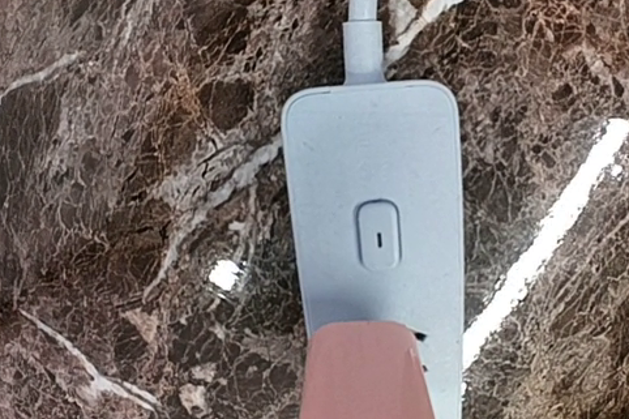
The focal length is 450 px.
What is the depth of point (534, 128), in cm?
13.5
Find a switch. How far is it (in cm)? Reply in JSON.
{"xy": [379, 225], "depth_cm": 11.2}
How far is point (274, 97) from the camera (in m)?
0.130
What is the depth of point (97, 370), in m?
0.153
